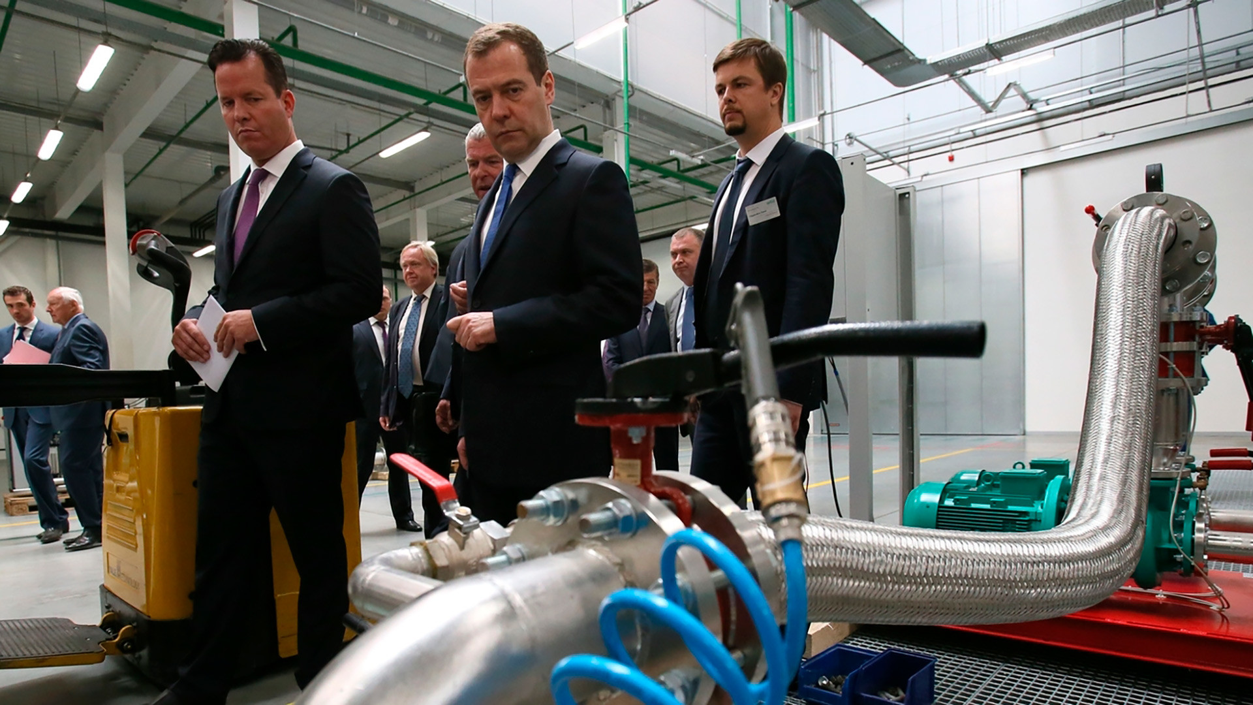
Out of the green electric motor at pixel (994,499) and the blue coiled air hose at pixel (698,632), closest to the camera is the blue coiled air hose.
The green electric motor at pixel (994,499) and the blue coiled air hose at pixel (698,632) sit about 2.4 m from each other.
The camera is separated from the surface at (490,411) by 2.1 m.
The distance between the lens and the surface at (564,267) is 2.2 m.
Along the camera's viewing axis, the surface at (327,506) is 2.4 m out.
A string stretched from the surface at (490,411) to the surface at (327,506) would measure 0.7 m.
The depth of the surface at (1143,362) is 2.4 m.
